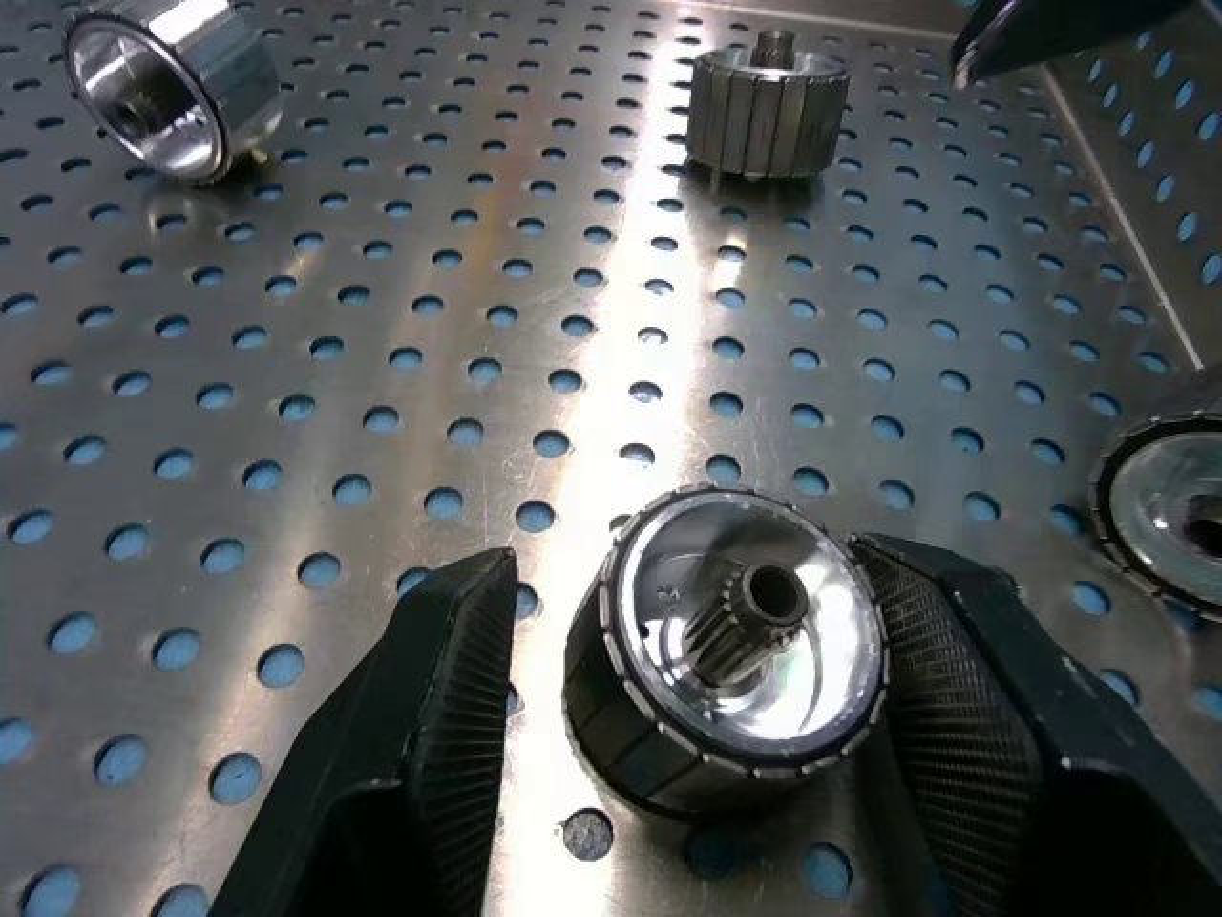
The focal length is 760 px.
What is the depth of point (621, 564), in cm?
8.6
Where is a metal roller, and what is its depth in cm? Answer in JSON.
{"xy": [728, 660], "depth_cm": 8.2}
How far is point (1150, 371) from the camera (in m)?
0.154
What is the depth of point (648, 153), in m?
0.187
